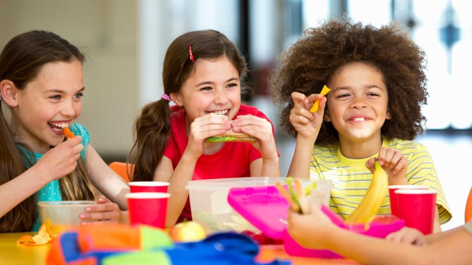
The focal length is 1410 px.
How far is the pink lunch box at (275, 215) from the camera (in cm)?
238.9
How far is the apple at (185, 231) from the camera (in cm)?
225.9
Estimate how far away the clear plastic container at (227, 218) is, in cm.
249.0
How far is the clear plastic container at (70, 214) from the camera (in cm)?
254.5
